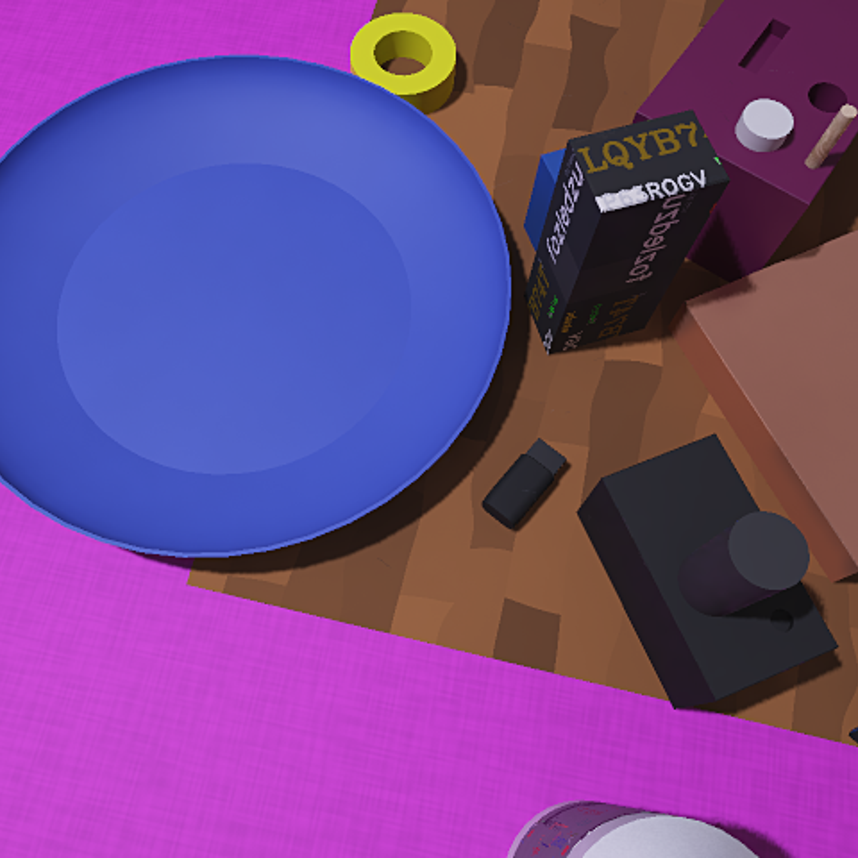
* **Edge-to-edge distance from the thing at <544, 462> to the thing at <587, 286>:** 5 centimeters
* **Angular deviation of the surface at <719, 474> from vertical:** 90 deg
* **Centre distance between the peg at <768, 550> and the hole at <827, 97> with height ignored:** 23 centimeters
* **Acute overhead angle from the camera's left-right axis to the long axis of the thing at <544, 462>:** 50 deg
